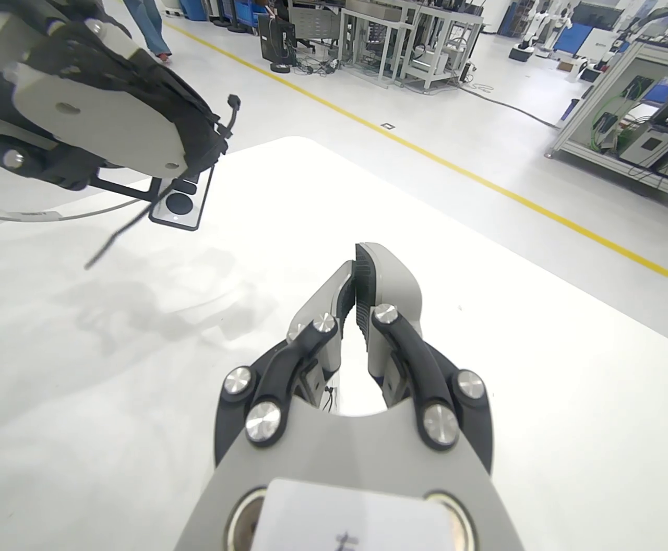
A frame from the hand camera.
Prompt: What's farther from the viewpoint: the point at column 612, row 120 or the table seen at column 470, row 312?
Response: point at column 612, row 120

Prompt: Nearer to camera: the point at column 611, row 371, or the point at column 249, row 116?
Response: point at column 611, row 371

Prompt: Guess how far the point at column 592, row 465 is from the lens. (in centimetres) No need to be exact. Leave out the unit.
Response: 23

